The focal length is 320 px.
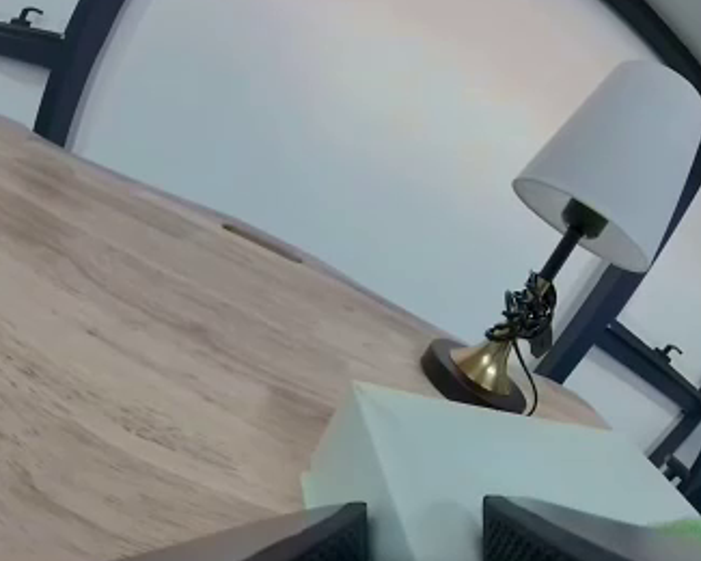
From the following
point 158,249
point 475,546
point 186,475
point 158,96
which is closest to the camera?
point 475,546

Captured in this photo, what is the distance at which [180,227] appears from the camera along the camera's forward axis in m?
0.381

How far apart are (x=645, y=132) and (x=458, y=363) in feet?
0.915

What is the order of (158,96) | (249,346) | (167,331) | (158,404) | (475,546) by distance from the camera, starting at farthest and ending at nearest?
1. (158,96)
2. (249,346)
3. (167,331)
4. (158,404)
5. (475,546)

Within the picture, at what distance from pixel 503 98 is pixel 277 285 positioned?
738 mm

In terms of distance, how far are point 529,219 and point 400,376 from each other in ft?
2.297

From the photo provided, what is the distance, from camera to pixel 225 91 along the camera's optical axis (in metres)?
0.784

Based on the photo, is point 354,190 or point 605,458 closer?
point 605,458

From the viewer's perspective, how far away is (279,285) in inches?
14.08

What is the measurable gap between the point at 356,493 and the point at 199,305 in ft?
0.631

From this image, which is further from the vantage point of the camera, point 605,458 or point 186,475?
point 605,458

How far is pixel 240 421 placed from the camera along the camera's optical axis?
0.537ft

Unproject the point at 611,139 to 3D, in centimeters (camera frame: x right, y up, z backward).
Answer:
(20.6, 12.9, -21.3)

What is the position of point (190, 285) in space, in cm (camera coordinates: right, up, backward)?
(-13.4, -0.1, -27.2)

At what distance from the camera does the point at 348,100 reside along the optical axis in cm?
76.4

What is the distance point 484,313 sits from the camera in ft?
2.808

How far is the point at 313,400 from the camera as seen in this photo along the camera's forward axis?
0.207 m

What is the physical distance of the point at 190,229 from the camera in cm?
38.8

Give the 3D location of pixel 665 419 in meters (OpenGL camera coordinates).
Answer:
(1.299, -0.533, -0.874)

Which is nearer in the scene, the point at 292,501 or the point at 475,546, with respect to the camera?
the point at 475,546

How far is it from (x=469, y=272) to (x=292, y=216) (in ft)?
1.567

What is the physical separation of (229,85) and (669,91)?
87.1 centimetres

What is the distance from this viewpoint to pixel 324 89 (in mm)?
764
